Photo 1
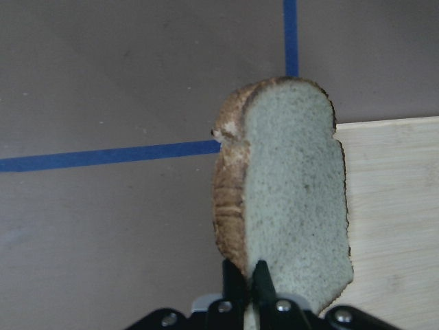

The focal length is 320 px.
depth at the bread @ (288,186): 157 millimeters
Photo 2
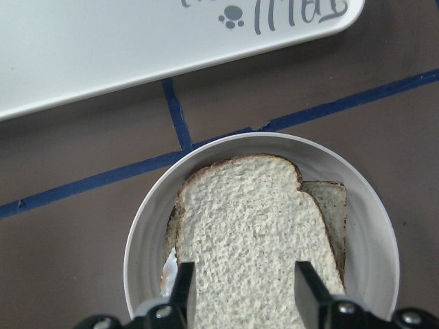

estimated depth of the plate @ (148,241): 235 millimeters
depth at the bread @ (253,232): 213 millimeters
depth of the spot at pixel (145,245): 234 millimeters
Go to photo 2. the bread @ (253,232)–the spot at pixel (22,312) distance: 192 millimeters
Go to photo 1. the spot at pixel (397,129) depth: 245 millimeters
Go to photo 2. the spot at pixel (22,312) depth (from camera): 245 millimeters
